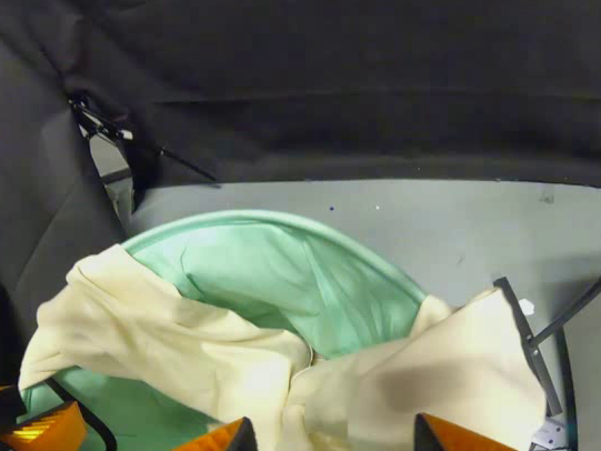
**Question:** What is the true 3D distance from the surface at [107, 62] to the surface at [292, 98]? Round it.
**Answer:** 49 centimeters

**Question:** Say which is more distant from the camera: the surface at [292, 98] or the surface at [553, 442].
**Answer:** The surface at [292, 98]

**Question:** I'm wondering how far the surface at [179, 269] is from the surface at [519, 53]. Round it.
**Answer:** 76 centimeters

